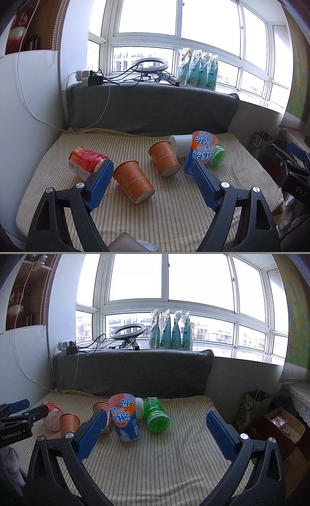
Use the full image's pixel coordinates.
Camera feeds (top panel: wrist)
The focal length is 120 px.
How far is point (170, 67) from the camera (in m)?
1.14
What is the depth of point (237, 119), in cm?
54.3
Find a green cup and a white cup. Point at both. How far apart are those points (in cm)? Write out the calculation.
Green cup: pixel (218, 156), depth ≈ 32.3 cm
White cup: pixel (181, 144), depth ≈ 34.5 cm
Difference in the image plane ≈ 12.4 cm
Depth difference = 34.5 − 32.3 = 2.2 cm
Straight-line distance = √(difference in the image plane² + depth difference²) = √(12.4² + 2.2²) = 12.6 cm
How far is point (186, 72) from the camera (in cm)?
59.0
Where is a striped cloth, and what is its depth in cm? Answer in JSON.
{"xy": [174, 213], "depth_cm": 21.1}
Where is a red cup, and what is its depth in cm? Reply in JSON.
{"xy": [87, 161], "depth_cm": 23.1}
